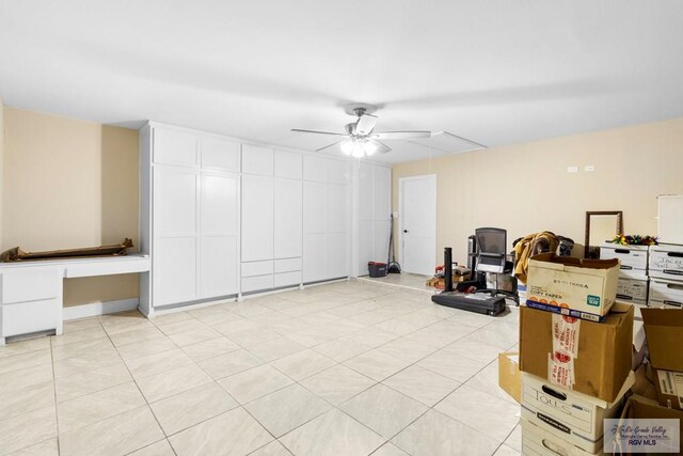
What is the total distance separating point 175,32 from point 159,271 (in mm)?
3081

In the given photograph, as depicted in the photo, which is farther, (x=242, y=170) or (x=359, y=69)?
(x=242, y=170)

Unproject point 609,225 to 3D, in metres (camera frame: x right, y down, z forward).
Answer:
(3.79, -0.03, 4.44)

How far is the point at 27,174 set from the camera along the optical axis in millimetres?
3781

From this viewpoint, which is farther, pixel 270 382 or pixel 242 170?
pixel 242 170

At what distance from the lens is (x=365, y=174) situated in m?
6.80

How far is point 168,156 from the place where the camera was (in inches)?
167

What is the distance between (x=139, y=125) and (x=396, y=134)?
3490 mm

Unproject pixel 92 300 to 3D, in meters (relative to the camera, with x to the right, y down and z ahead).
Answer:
(-3.30, 0.96, 4.18)

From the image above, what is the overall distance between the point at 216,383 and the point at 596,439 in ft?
7.80

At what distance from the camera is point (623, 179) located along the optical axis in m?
4.32

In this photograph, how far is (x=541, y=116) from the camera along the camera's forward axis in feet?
12.9

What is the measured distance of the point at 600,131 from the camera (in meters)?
4.50

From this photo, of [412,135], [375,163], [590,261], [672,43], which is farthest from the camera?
[375,163]

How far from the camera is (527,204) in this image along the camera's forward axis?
5.26 metres

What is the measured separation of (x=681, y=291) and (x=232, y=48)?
17.2 ft

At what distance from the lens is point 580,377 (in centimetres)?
128

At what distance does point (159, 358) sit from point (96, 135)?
10.5 feet

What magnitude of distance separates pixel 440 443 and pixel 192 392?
1767 mm

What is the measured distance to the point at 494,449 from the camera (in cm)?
177

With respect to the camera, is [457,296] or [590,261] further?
[457,296]

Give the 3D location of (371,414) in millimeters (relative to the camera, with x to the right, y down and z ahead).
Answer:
(201, 1236, 2084)

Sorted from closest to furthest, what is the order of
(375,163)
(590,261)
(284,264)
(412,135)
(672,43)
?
1. (590,261)
2. (672,43)
3. (412,135)
4. (284,264)
5. (375,163)
